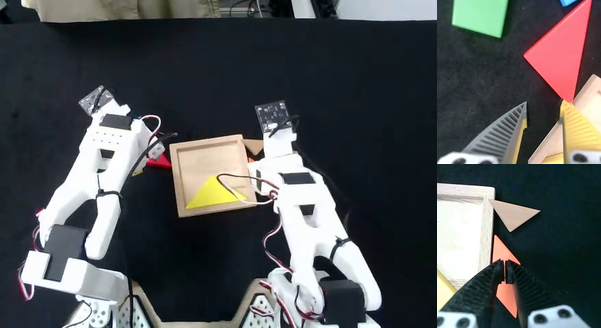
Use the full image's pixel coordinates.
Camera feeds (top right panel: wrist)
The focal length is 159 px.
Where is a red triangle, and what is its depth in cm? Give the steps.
Position in the image: (564, 60)
Edge pixels: (536, 42), (582, 51)
Apparent span = sqrt((582 - 536)^2 + (51 - 42)^2) = 47 px
Physical span: about 4.4 cm
Depth = focal length * physical span / apparent span = 159 * 4.4 / 47 = 14.9 cm
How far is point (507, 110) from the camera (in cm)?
16.6
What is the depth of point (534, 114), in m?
0.172
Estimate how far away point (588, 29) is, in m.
0.149
